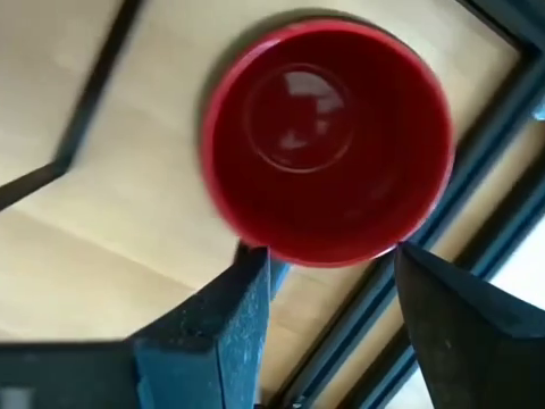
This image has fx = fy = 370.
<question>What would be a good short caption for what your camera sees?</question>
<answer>A round red cup with a glossy inside sits near dark gripper fingers above a pale wood-coloured surface.</answer>
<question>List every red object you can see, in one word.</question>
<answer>Cup</answer>
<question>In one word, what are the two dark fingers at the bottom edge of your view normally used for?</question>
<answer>Gripping</answer>
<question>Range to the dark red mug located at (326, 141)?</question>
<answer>22.0 cm</answer>
